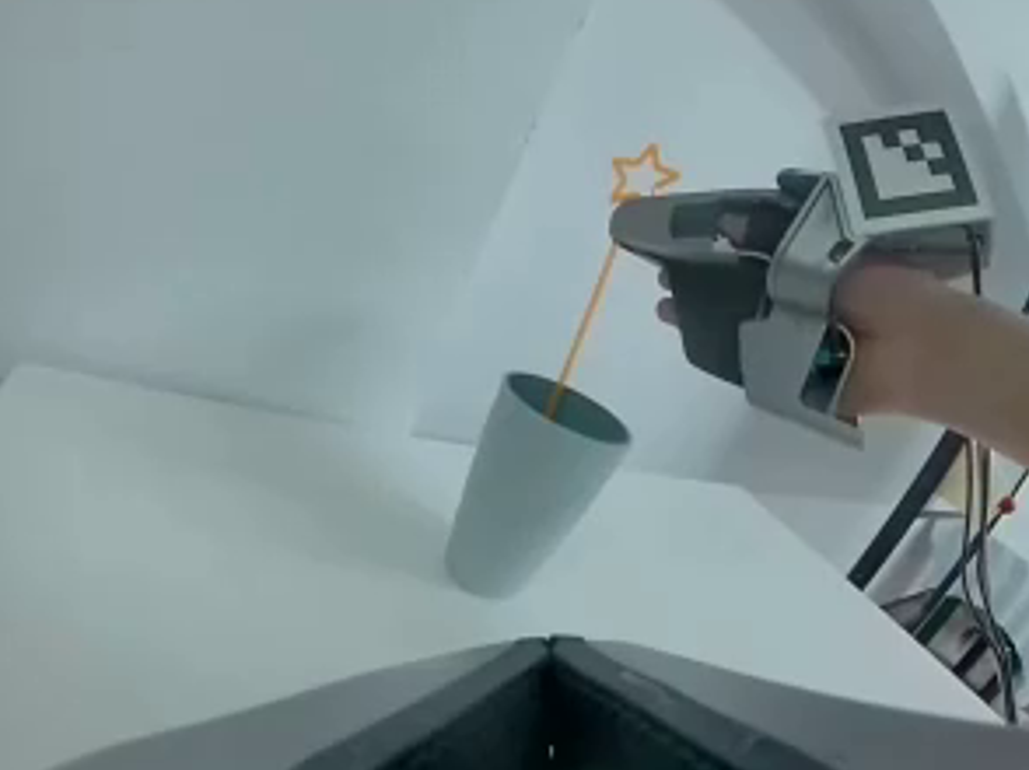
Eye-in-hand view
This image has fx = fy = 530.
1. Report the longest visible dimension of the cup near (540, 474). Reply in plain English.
Judging from the image, the cup near (540, 474) is about 13.1 cm long.
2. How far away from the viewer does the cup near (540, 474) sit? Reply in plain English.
In this image, the depth of the cup near (540, 474) is roughly 26.6 cm.
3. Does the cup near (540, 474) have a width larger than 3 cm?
yes
